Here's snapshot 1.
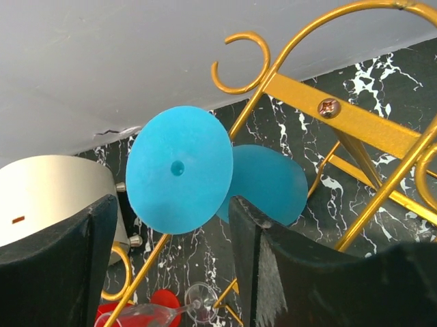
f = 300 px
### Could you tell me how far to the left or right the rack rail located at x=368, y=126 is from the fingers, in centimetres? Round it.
Around 8 cm to the right.

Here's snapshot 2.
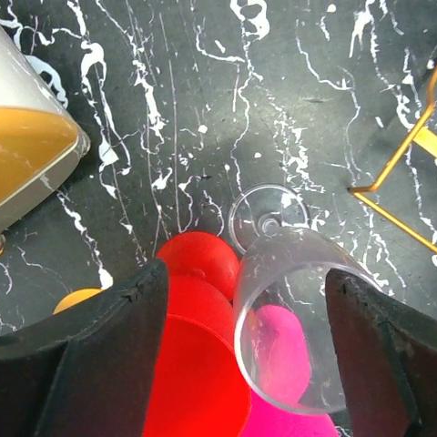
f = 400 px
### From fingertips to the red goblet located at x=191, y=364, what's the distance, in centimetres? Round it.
About 10 cm from the red goblet located at x=191, y=364.

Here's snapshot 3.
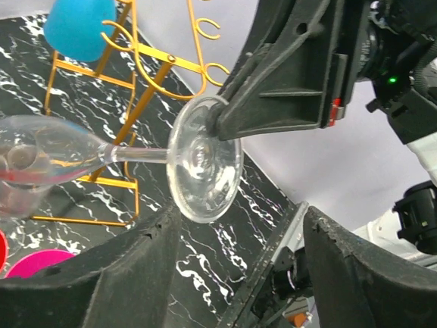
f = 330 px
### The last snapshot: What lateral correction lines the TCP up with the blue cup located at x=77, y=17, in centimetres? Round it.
Roughly 22 cm to the left.

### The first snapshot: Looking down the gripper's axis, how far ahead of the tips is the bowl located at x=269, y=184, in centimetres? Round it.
5 cm or so.

